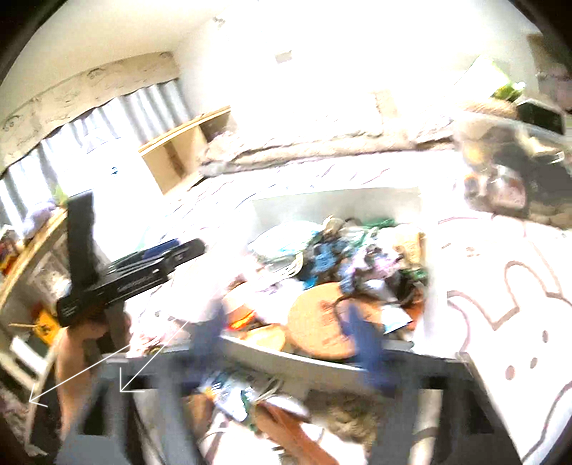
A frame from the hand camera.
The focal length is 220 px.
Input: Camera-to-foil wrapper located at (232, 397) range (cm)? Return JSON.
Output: {"result_cm": 21.2}
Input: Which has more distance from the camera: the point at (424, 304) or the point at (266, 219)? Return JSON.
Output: {"result": "point at (266, 219)"}
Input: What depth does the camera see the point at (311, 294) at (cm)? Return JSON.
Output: {"result_cm": 23.7}
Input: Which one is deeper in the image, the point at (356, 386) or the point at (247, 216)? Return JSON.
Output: {"result": "point at (247, 216)"}
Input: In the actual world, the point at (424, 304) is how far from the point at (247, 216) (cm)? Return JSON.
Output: {"result_cm": 32.8}
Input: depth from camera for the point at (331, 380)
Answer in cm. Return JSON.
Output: {"result_cm": 15.5}
